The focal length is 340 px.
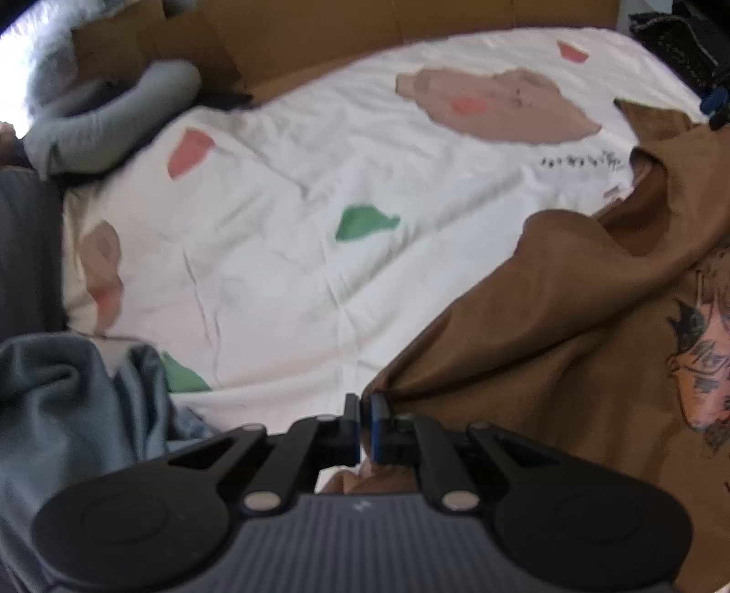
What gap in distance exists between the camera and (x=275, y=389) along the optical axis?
0.733 ft

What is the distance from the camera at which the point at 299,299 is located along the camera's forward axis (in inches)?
10.11

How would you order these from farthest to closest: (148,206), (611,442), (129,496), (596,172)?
(148,206) → (596,172) → (611,442) → (129,496)

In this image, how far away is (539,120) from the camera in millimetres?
269

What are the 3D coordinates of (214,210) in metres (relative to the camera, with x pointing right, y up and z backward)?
(-0.148, 0.113, -0.307)

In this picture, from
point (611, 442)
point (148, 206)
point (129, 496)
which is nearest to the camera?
point (129, 496)

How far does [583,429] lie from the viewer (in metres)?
0.171

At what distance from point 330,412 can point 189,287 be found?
0.183 meters

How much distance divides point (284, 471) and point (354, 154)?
0.307 metres

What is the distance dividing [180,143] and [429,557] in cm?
44.0

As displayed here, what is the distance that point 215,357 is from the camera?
0.813 ft

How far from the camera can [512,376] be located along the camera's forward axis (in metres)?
0.167

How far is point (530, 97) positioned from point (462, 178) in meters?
0.170

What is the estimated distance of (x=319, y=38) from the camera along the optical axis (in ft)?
1.365

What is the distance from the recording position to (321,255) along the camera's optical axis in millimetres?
268

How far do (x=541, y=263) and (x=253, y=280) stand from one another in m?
0.219

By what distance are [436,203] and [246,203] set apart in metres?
0.180

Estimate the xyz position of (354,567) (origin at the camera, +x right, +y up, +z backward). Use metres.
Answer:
(-0.001, -0.038, -0.043)

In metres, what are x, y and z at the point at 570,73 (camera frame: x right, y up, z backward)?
(0.278, 0.331, -0.290)

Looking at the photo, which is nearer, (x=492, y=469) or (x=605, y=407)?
(x=492, y=469)

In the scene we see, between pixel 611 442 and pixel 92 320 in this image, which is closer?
pixel 611 442

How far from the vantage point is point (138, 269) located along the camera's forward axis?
311mm

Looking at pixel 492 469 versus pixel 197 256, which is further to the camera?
pixel 197 256
